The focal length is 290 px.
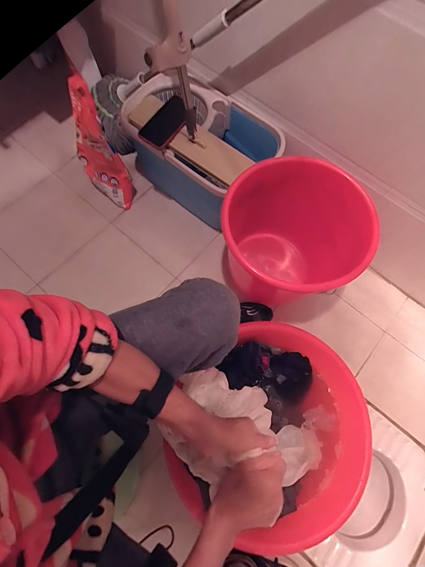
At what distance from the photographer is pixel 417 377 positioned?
2.853ft

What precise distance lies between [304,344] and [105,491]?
0.556 meters

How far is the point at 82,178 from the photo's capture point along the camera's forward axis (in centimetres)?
103.4

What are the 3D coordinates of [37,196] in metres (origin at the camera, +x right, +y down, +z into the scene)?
(-0.632, -0.315, 1.032)

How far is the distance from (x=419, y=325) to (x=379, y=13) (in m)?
0.829

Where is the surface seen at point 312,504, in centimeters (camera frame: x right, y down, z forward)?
(23.2, 51.3, 66.4)

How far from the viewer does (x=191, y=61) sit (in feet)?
2.356

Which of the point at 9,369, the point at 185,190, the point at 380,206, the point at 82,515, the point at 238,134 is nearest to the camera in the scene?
the point at 9,369

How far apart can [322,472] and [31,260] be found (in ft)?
3.849

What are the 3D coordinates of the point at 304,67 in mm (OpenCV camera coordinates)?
(212, -497, 656)

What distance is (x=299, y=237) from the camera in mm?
927

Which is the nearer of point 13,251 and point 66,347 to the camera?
point 66,347

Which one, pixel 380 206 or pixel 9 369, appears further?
pixel 380 206

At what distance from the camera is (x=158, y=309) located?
38.9cm

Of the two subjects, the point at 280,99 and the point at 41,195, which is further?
the point at 41,195

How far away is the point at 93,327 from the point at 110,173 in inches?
28.94

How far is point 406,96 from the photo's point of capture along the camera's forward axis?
1.890 ft

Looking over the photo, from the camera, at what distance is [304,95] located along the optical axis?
72.8 cm

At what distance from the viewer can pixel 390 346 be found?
0.900 meters

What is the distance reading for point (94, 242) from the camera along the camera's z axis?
0.925m

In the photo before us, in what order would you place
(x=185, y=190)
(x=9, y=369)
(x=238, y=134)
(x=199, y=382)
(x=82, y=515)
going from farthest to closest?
(x=185, y=190) → (x=238, y=134) → (x=199, y=382) → (x=82, y=515) → (x=9, y=369)

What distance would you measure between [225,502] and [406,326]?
831 millimetres

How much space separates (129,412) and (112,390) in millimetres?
41
